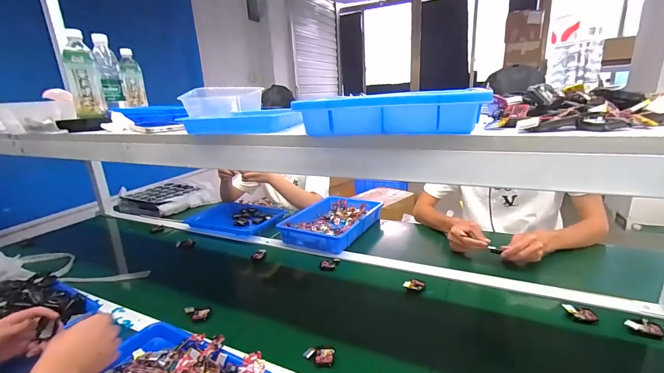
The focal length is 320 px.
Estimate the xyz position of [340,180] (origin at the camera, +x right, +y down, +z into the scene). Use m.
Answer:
(0.070, -0.047, 2.591)

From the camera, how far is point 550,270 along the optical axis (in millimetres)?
834

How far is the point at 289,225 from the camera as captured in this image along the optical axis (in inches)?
39.98

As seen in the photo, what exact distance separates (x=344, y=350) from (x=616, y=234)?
253.4cm

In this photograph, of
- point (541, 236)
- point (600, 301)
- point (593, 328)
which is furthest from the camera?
point (541, 236)

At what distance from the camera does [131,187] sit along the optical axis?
1560 millimetres

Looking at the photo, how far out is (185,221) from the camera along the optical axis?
1.196 m

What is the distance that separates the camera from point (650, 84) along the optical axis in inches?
79.61

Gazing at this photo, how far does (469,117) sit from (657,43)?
101.47 inches

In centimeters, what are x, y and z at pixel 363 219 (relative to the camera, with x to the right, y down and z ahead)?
(10.2, 10.9, 103.6)

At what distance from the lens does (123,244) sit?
143.6cm

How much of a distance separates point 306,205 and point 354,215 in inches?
7.25

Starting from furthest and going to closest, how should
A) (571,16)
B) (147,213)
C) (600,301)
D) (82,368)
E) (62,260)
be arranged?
(147,213) > (62,260) > (600,301) > (571,16) > (82,368)

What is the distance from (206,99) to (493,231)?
934 millimetres

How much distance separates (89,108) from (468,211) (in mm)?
1110

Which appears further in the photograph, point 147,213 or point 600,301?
point 147,213

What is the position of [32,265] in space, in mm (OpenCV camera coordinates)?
(-915, 241, 958)

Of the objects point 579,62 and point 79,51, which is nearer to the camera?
point 579,62

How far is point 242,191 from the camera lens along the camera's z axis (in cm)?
141.5

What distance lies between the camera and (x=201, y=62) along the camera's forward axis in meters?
2.235

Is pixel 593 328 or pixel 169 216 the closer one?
pixel 593 328

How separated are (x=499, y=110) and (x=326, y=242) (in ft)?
2.125

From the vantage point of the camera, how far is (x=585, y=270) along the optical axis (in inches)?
32.54
